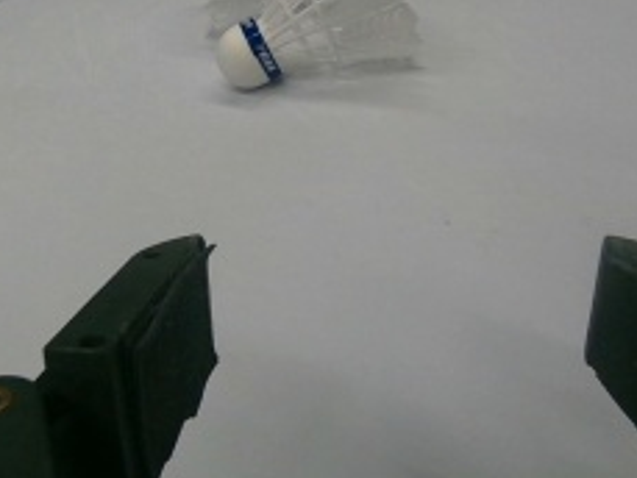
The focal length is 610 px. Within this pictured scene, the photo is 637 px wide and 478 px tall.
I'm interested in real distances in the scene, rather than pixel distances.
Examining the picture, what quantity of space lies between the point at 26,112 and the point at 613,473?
26.6 centimetres

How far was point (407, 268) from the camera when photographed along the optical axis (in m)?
0.171

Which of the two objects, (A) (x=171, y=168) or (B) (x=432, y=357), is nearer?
(B) (x=432, y=357)

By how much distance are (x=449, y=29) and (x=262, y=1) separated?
87mm

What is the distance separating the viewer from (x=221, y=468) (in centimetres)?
13.4

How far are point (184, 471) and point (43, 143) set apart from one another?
169 millimetres

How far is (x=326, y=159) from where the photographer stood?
0.215 metres

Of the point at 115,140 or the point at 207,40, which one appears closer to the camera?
the point at 115,140

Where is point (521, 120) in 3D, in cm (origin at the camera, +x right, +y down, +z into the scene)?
(7.4, -4.3, 21.6)

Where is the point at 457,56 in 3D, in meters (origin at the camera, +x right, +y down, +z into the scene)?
(0.060, -0.077, 0.257)

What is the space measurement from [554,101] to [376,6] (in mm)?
75

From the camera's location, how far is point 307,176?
0.209m

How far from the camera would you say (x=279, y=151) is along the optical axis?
22.3 cm

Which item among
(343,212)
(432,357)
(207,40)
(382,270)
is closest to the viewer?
(432,357)

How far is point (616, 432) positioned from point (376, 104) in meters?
0.152

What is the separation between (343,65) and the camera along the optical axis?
0.265 m

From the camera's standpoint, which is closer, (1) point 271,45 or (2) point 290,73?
(1) point 271,45

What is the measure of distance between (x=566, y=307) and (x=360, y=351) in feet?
0.179

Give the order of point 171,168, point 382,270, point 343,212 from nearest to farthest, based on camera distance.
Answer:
point 382,270
point 343,212
point 171,168

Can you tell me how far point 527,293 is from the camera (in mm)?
158

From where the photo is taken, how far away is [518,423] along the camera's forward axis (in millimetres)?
131

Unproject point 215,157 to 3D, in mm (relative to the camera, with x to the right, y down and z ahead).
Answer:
(-38, -30, 227)

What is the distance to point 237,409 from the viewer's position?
5.71 inches
